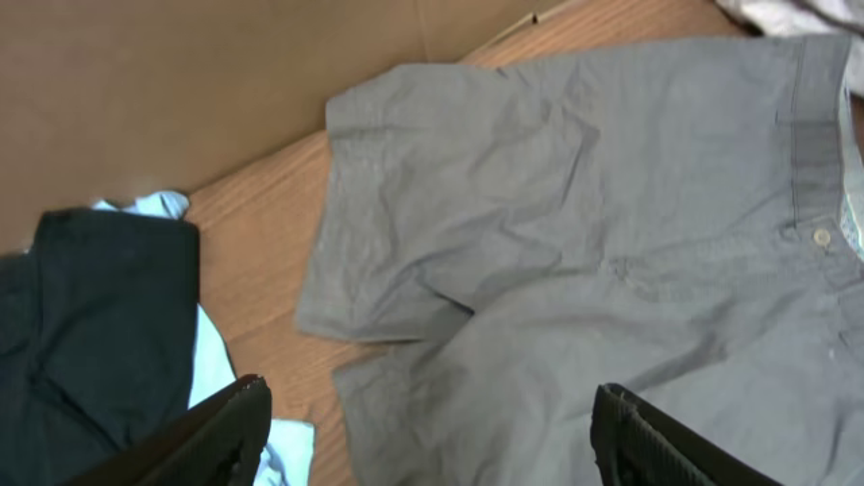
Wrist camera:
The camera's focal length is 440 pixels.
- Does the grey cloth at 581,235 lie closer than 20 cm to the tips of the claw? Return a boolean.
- false
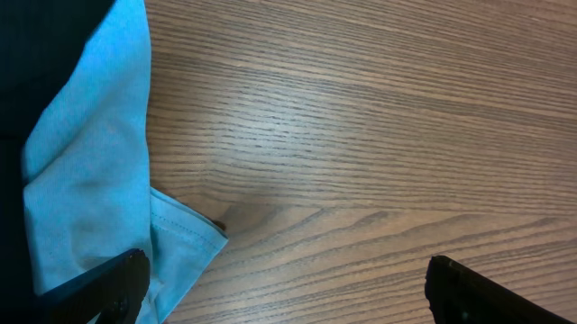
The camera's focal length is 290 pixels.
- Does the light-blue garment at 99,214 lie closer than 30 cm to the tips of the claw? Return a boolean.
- true
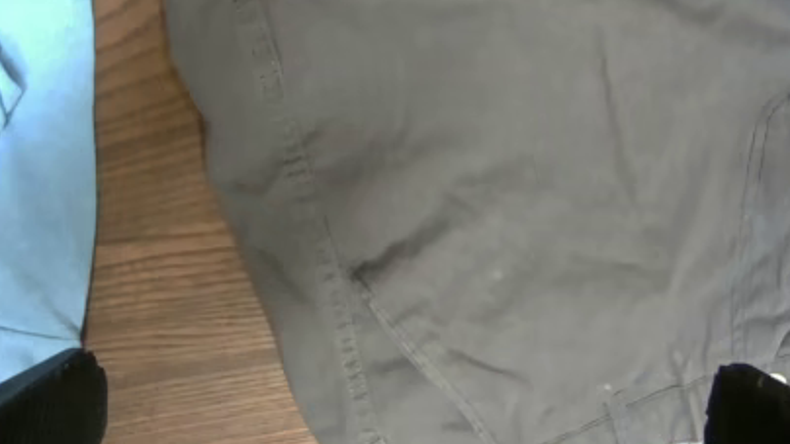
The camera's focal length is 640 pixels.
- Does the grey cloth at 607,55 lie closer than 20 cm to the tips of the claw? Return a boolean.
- false
